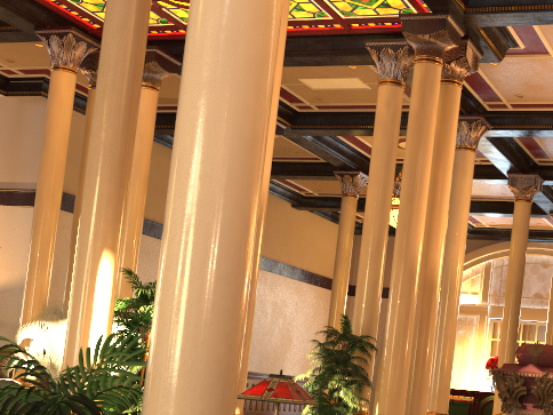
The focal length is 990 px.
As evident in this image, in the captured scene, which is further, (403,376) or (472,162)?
(472,162)

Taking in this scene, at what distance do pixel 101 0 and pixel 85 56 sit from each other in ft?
3.59

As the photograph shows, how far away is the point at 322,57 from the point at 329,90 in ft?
8.77

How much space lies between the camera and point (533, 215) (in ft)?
80.4

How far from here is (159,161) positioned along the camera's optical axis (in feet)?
73.6

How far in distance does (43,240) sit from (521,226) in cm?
974

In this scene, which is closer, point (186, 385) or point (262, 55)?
point (186, 385)

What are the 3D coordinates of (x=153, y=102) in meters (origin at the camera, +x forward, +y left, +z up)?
(15.66, 1.78, 1.51)

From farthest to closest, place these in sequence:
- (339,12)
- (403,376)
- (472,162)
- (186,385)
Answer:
(472,162) → (339,12) → (403,376) → (186,385)

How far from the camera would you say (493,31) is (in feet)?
43.8

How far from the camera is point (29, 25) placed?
15405mm

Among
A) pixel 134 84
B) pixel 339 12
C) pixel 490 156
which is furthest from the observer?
pixel 490 156

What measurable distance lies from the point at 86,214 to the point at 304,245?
794 inches

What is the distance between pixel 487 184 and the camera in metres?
23.1

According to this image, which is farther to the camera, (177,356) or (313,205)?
(313,205)

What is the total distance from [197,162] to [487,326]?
85.5ft

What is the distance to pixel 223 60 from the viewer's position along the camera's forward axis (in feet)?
12.8

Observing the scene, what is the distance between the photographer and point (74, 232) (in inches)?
618

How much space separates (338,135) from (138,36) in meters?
10.7

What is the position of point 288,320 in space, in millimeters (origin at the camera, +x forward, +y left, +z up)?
(27697, -376, -3125)

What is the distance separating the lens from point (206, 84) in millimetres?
3902

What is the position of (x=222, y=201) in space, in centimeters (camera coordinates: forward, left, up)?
(382, 19, 2)

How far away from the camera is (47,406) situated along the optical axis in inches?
151
